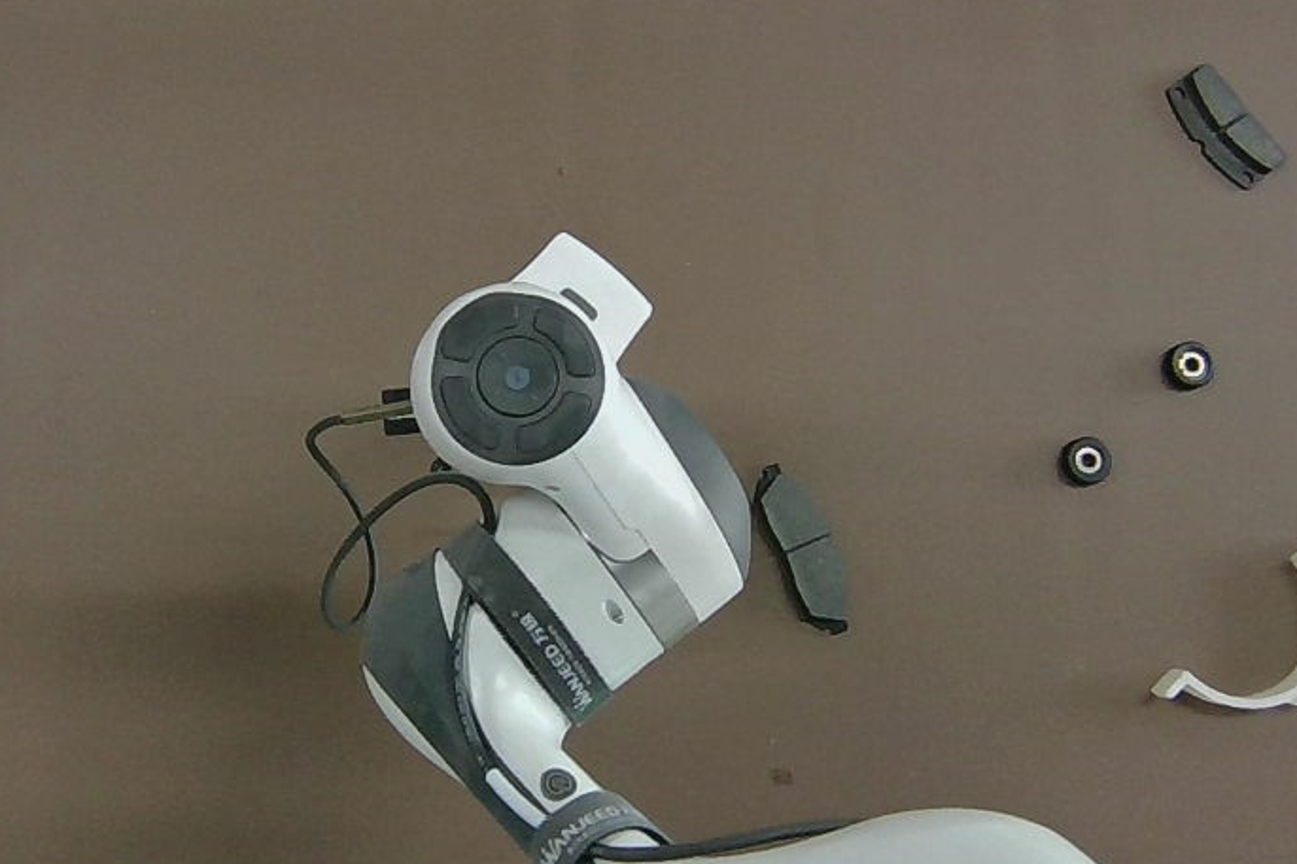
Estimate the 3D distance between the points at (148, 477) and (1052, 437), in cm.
61.4
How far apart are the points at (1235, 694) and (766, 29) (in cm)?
55.2
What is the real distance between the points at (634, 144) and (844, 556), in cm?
31.7
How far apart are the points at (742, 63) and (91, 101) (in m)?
0.46
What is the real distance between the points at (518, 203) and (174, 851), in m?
0.49
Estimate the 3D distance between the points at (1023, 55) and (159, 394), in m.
0.65
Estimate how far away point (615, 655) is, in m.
0.55
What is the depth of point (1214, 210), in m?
0.90
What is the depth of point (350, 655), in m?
0.85
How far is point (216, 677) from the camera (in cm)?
85.6
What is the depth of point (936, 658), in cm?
86.2
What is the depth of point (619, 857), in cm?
47.4
